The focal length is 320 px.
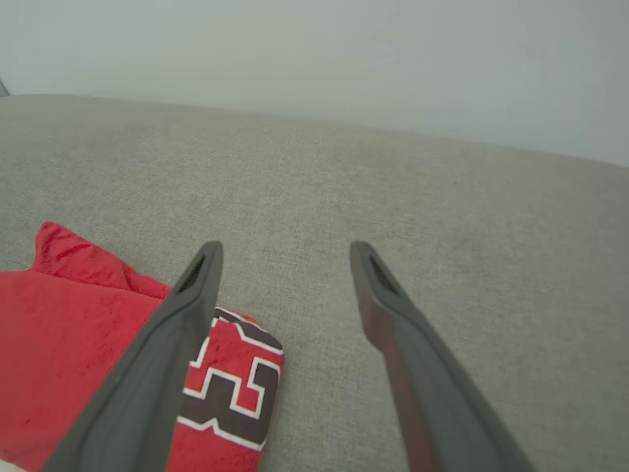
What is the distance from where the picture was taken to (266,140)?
1.293ft

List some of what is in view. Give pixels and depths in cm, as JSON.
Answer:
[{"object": "garment", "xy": [41, 348], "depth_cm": 17.6}]

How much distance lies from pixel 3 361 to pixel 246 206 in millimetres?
209

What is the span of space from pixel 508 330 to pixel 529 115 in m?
0.451

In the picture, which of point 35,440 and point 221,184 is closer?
point 35,440

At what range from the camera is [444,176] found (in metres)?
0.361

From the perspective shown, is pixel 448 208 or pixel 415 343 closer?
pixel 415 343

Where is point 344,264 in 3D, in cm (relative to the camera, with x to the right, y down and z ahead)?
(2.4, 2.3, 26.5)

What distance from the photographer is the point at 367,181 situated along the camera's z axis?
0.343m

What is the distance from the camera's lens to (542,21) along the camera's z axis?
453 mm

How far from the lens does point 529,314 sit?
24.9cm

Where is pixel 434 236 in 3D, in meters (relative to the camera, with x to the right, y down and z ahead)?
(0.104, 0.000, 0.293)

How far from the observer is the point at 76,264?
0.695ft

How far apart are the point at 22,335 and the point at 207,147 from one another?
0.265 meters

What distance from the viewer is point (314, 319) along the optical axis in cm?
23.2

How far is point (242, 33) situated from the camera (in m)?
0.542

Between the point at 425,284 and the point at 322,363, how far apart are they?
103mm

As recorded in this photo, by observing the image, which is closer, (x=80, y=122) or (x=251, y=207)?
(x=251, y=207)
